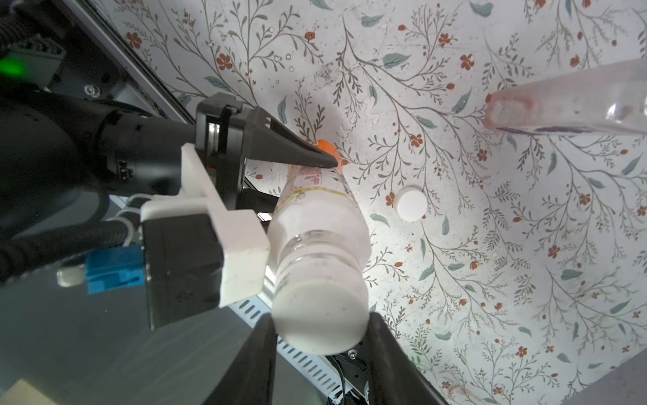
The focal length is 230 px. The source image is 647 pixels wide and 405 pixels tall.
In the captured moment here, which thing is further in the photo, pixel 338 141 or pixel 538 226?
pixel 538 226

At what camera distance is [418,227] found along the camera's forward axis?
303mm

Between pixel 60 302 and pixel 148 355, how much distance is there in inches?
5.12

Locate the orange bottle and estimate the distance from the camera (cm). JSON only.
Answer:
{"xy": [316, 227], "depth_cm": 10.8}

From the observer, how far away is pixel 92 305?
0.997 feet

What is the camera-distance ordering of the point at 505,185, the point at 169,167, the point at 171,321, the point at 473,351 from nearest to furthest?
the point at 171,321 → the point at 169,167 → the point at 505,185 → the point at 473,351

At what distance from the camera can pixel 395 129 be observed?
0.271m

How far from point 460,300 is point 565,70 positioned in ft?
0.979

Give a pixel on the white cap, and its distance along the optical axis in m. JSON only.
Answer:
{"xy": [320, 317], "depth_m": 0.087}

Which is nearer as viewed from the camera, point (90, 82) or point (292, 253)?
point (292, 253)

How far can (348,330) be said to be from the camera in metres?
0.089

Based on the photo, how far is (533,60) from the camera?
0.857 feet

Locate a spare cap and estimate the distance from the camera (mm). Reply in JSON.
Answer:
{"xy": [408, 203], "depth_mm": 282}

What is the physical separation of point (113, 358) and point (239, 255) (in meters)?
0.405

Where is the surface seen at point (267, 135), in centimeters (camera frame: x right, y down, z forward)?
(-3.4, -3.7, 14.4)

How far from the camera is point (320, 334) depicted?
0.295 feet

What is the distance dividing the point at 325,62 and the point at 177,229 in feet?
0.755

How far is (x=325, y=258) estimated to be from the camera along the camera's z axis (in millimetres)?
91

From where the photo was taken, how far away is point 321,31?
24.4 centimetres

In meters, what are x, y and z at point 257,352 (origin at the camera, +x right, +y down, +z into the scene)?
(-0.021, 0.049, 0.077)
